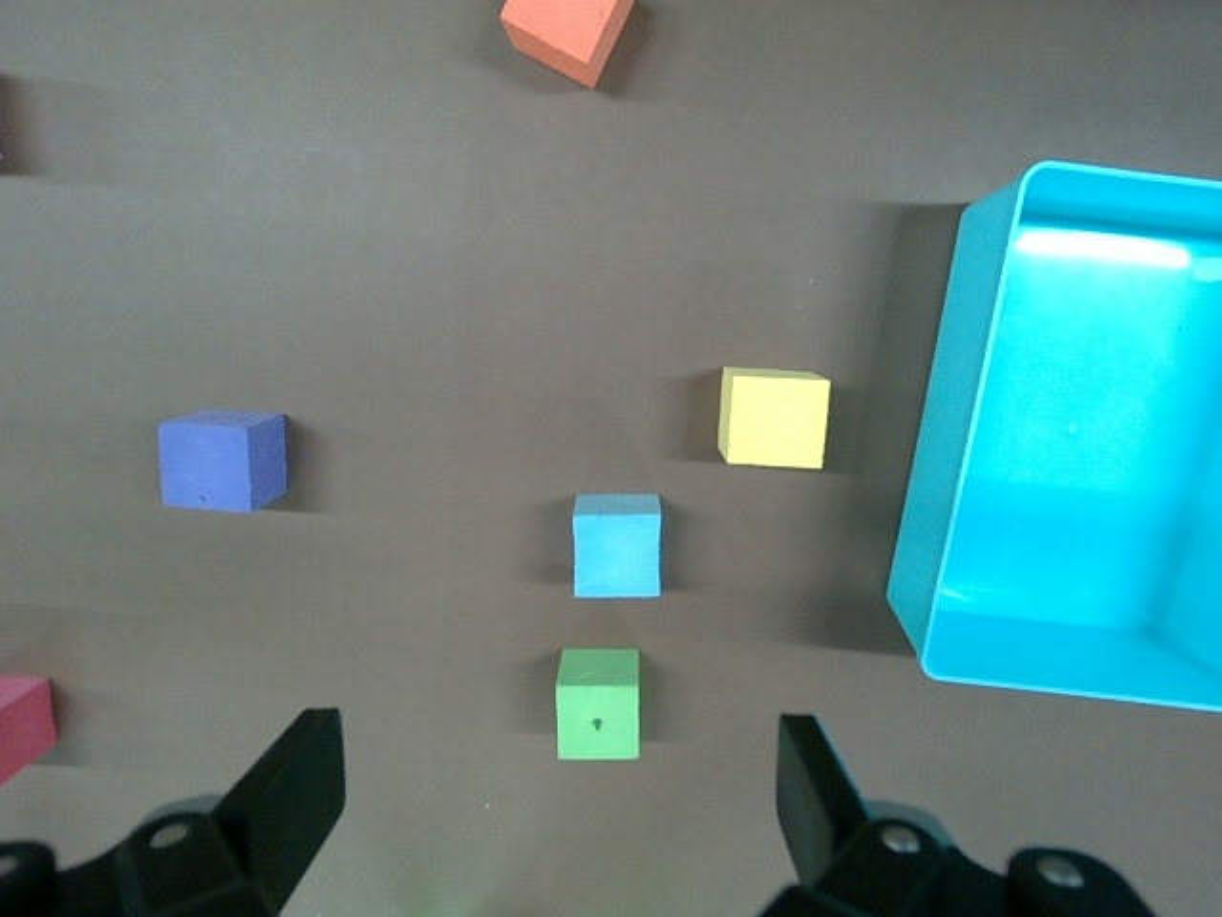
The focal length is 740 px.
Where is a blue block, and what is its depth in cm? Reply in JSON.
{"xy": [617, 526], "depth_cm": 50.4}
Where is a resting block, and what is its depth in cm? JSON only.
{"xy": [222, 457], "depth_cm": 50.1}
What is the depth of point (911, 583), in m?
0.52
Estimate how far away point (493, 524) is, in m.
0.57
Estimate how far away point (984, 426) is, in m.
0.54
